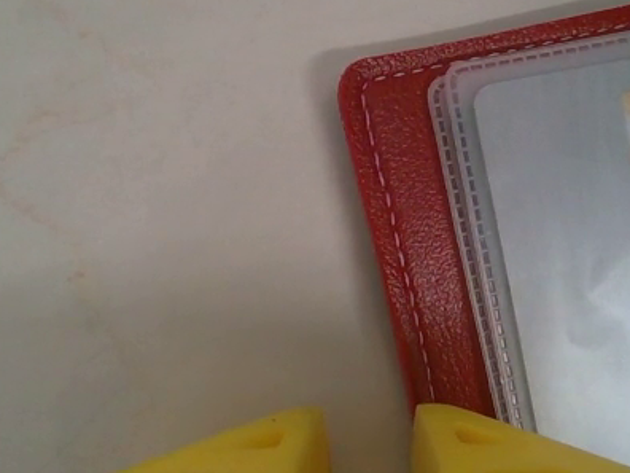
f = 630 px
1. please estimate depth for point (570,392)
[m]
0.090
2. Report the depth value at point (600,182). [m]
0.090
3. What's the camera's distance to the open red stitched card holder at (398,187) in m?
0.090
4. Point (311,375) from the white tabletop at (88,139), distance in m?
0.046
